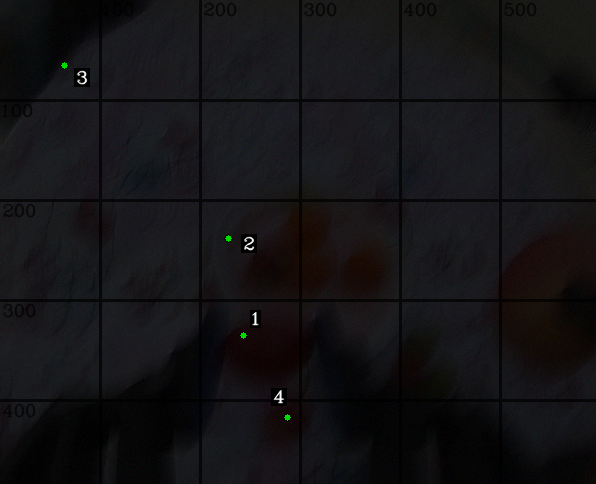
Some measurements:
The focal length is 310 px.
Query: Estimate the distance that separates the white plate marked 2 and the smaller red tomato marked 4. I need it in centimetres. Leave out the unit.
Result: 17
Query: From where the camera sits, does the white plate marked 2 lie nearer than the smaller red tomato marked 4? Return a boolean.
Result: false
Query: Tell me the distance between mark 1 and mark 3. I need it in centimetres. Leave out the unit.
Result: 46
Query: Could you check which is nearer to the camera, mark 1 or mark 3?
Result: mark 1
